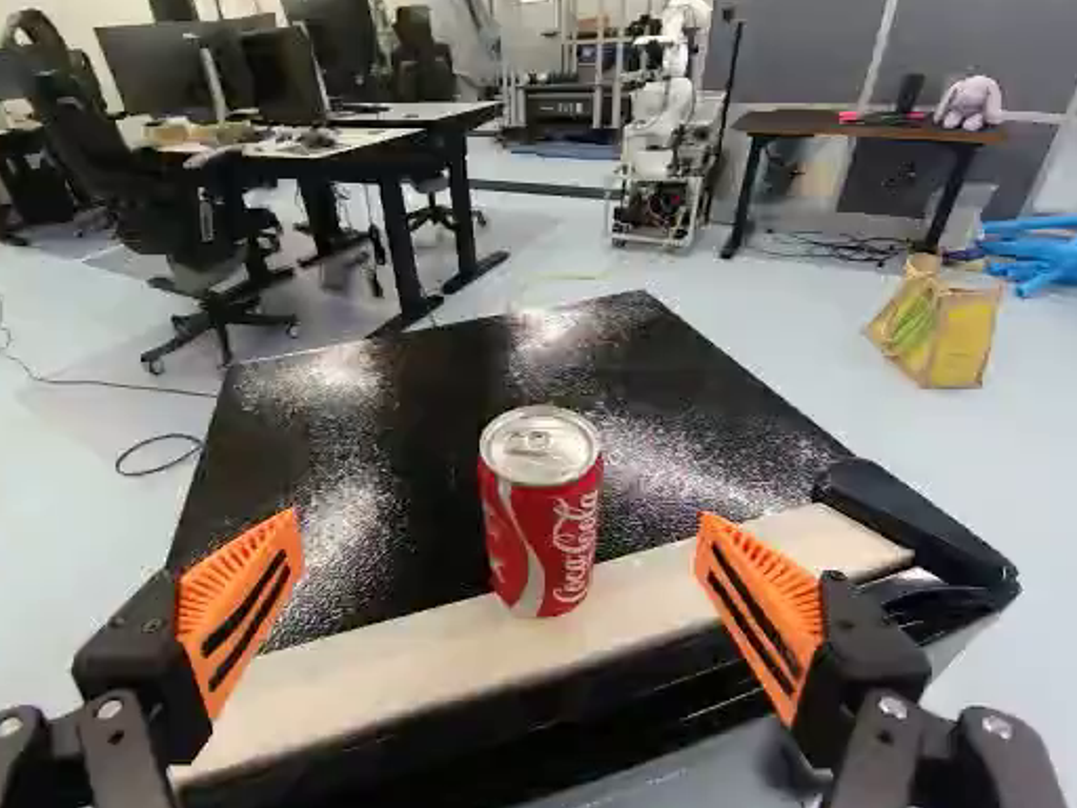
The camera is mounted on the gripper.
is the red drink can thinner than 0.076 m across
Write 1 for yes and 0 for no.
1
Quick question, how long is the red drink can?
Approximately 0.113 m
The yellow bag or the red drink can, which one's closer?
The red drink can
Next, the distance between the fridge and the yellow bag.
Approximately 2.030 m
